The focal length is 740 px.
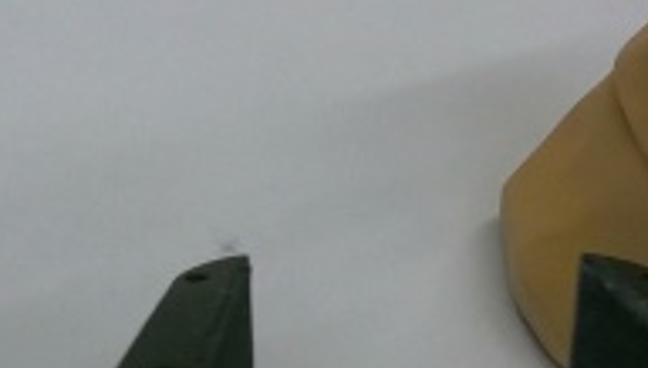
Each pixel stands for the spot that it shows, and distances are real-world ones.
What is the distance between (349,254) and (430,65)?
0.253 feet

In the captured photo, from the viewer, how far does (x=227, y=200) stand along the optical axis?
192 mm

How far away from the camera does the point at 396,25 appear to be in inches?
9.58

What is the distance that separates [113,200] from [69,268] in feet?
0.071

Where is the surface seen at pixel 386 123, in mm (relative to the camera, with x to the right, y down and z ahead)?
(18, -17, 216)

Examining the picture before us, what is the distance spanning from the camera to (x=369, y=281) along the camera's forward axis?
18.2 centimetres

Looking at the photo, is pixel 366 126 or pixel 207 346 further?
pixel 366 126

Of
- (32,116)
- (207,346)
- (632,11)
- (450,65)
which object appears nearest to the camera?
(207,346)

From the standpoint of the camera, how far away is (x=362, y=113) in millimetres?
218

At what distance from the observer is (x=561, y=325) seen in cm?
16.3

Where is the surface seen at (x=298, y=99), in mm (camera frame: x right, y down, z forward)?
(-7, -24, 217)

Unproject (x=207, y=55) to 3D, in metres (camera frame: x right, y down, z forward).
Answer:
(-0.034, -0.037, 0.224)

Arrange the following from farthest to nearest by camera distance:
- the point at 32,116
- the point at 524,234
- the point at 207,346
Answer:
the point at 32,116, the point at 524,234, the point at 207,346

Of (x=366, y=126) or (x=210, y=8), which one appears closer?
(x=366, y=126)

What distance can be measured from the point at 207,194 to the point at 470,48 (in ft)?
0.338

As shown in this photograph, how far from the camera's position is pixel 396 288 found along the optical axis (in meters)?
0.182

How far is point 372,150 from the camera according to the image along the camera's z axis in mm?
210

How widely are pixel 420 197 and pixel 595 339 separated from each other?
11.0cm

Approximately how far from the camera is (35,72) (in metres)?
0.210

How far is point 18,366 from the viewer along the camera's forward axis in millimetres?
158

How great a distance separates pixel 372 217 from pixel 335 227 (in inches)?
0.43

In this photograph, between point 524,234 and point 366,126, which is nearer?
point 524,234

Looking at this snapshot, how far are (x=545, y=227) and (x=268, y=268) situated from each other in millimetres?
67
